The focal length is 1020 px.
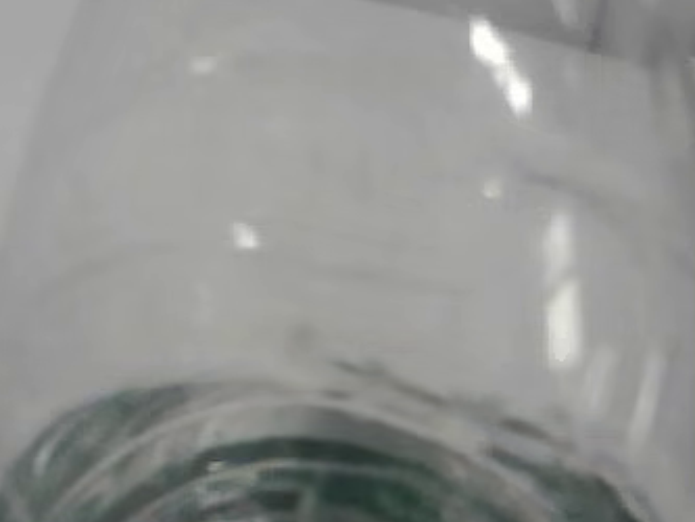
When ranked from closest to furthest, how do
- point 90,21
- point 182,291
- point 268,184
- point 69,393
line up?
point 69,393 < point 182,291 < point 268,184 < point 90,21

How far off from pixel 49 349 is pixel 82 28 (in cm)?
24.7

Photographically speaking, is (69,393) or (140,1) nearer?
(69,393)

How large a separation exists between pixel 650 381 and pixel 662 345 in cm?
2.3

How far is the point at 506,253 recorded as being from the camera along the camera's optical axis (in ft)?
1.207

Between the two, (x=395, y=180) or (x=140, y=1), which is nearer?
(x=395, y=180)

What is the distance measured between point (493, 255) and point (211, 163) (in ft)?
0.356

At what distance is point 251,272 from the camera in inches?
12.61

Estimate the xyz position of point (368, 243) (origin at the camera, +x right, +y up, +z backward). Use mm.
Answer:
(7, 6, -351)

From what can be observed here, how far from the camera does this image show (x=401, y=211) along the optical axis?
376mm

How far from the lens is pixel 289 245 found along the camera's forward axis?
33.9cm

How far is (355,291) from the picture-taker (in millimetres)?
324

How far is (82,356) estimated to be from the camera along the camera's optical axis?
0.270 meters

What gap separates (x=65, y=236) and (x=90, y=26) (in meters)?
0.189

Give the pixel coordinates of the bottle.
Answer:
(347, 418)

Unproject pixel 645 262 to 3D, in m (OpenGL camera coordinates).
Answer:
(0.109, 0.000, -0.385)

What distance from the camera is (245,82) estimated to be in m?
0.448

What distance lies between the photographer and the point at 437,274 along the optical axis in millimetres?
344
